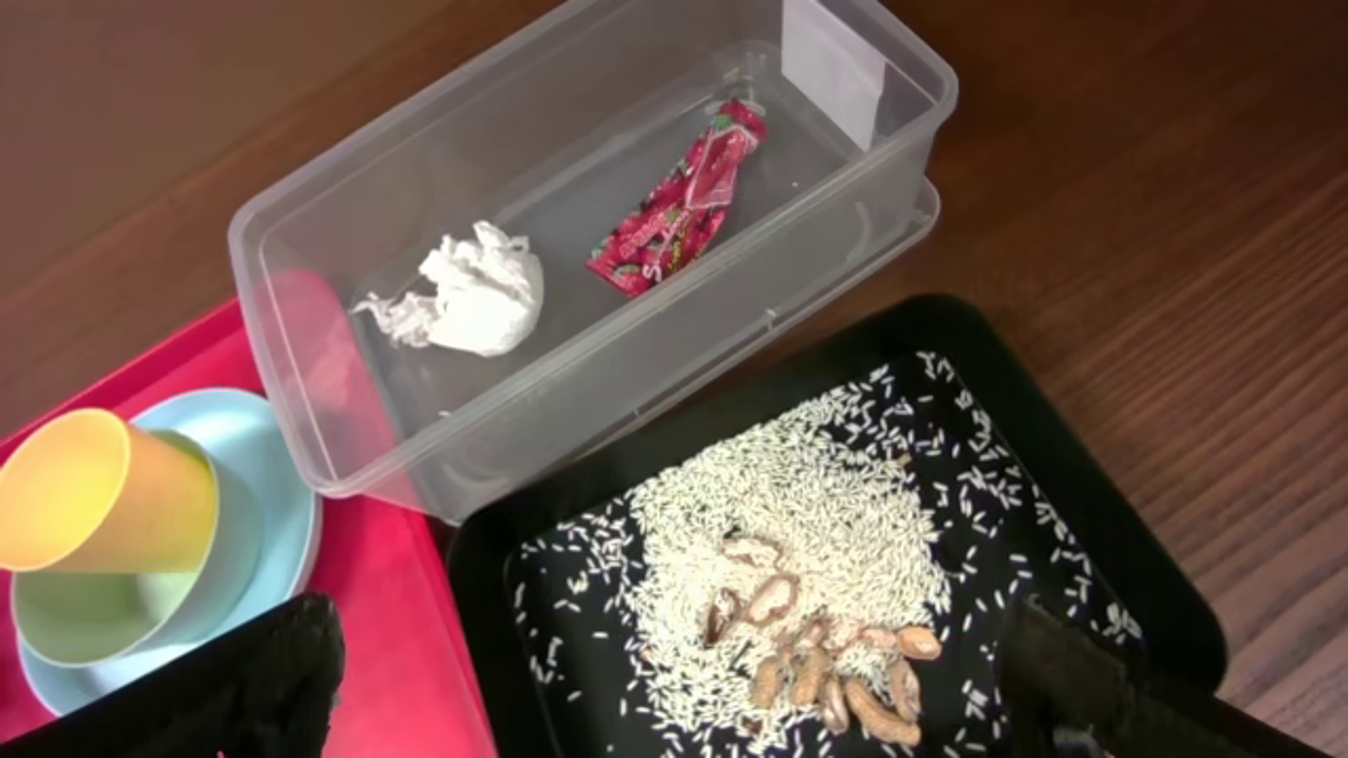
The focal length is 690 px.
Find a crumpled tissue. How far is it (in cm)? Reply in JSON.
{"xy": [468, 293], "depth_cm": 36.3}
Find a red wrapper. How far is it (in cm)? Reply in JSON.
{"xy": [679, 194], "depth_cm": 38.8}
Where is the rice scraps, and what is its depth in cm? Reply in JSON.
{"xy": [780, 525], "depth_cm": 32.1}
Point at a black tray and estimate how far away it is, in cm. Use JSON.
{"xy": [1148, 580], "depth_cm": 26.4}
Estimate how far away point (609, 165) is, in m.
0.43
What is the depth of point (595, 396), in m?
0.32
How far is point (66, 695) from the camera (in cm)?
35.2
